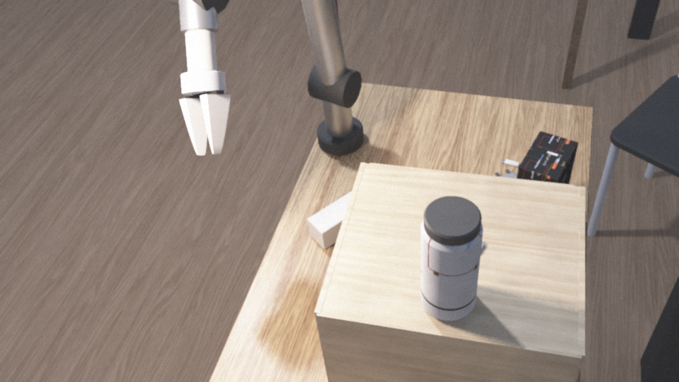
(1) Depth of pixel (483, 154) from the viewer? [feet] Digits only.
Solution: 4.5
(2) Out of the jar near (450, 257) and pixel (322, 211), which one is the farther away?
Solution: pixel (322, 211)
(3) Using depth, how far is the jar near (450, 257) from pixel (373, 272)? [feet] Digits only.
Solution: 0.5
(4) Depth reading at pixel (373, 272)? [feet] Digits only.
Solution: 2.7
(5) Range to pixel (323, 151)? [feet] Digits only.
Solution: 4.6
